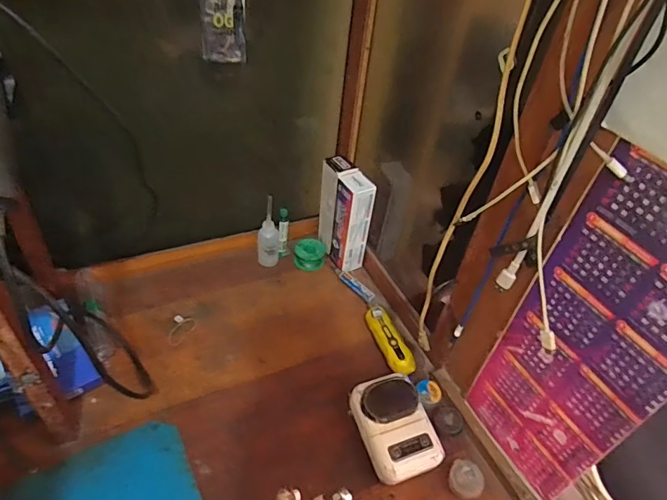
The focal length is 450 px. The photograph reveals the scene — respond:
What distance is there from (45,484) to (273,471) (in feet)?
0.847

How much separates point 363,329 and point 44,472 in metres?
0.447

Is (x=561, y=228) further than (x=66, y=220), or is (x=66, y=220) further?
(x=66, y=220)

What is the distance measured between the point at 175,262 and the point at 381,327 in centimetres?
37.2

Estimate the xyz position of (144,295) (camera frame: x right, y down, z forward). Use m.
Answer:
(-0.303, 0.073, 0.725)

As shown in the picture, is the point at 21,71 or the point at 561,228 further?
the point at 21,71

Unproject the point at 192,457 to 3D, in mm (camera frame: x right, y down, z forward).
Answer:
(-171, 253, 549)

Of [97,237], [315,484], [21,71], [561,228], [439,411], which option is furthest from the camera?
[97,237]

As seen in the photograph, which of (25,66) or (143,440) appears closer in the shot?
(143,440)

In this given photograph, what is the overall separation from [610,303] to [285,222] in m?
0.525

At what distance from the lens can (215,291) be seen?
29.63 inches

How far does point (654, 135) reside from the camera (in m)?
0.324

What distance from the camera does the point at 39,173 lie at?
0.696m

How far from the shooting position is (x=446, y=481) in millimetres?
556

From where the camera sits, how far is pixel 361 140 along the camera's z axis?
762mm

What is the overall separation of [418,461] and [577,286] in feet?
0.916

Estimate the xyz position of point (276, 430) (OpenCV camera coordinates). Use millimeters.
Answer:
(-72, 230, 577)

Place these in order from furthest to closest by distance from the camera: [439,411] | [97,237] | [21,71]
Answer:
[97,237] → [21,71] → [439,411]

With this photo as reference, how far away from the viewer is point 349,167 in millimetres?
729

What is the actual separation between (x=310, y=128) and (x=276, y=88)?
3.71 inches

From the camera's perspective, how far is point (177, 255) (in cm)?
79.2

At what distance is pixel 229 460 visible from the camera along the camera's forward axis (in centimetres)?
54.9

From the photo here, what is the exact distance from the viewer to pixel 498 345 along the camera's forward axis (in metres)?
0.525
